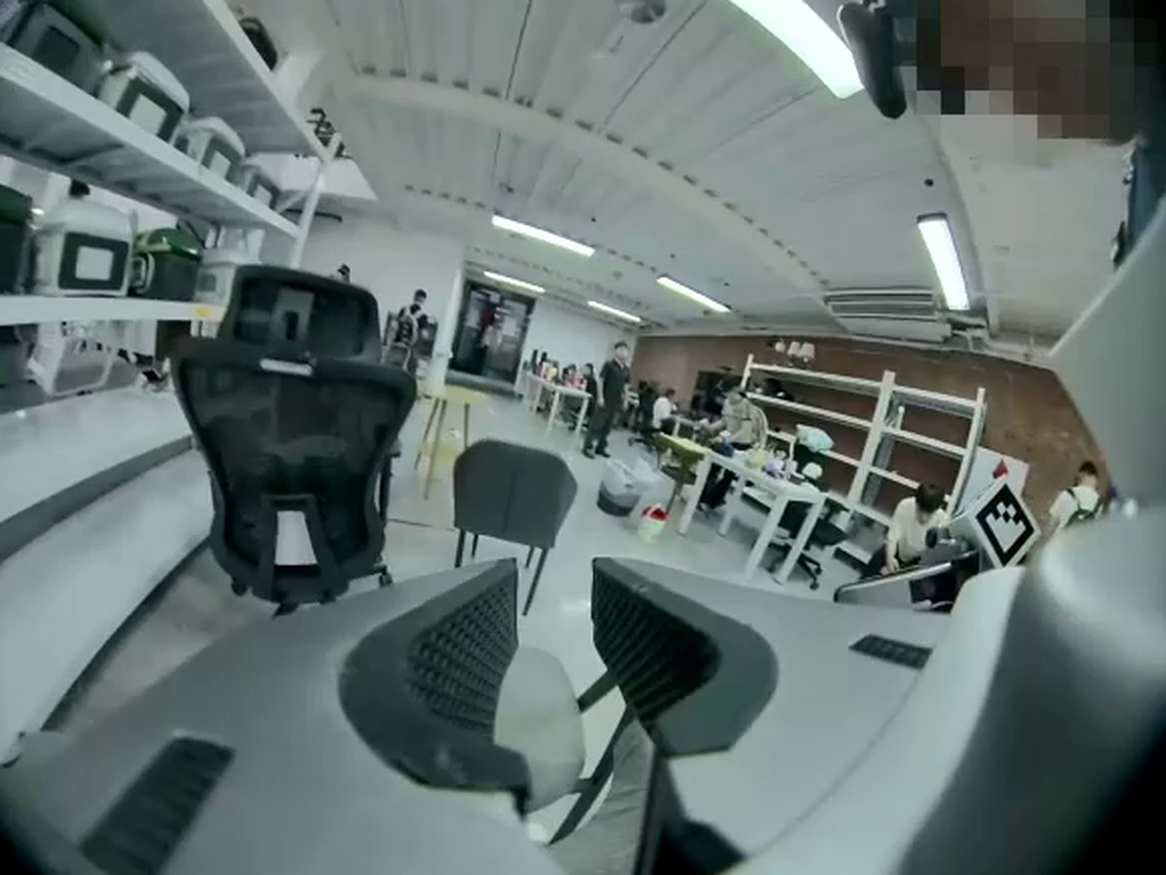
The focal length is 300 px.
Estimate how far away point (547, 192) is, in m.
2.896
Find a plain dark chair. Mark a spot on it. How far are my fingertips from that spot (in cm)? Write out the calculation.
Where the fingertips would meet: at (576, 556), depth ≈ 11.0 cm
Plain dark chair: at (515, 489), depth ≈ 98.3 cm
Ahead = object depth − fingertip depth = 98.3 − 11.0 = 87.3 cm
Right of the fingertips ≈ -14.1 cm
Down from the fingertips ≈ 18.7 cm
Straight-line distance = √(ahead² + right² + down²) = √(87.3² + (-14.1)² + 18.7²) = 90.4 cm
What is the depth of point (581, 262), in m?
4.579
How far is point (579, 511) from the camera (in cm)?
241.6
